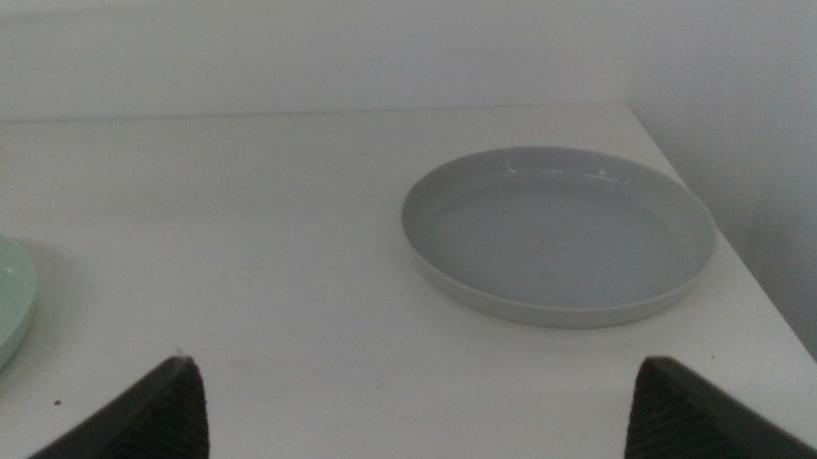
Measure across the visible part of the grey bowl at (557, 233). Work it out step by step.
Actual size ≈ 17.9 cm
Edges: (402, 222), (712, 253)
Apparent size = √((712 − 402)² + (253 − 222)²) = 312 px
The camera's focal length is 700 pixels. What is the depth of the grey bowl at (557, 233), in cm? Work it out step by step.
Depth = focal length × actual size ÷ apparent size = 700 × 17.9 ÷ 312 = 40.2 cm
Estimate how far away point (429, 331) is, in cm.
37.0
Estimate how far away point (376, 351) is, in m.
0.358
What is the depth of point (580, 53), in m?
0.597
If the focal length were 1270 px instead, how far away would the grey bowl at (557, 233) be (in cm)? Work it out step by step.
Depth = focal length × actual size ÷ apparent size = 1270 × 17.9 ÷ 312 = 72.9 cm
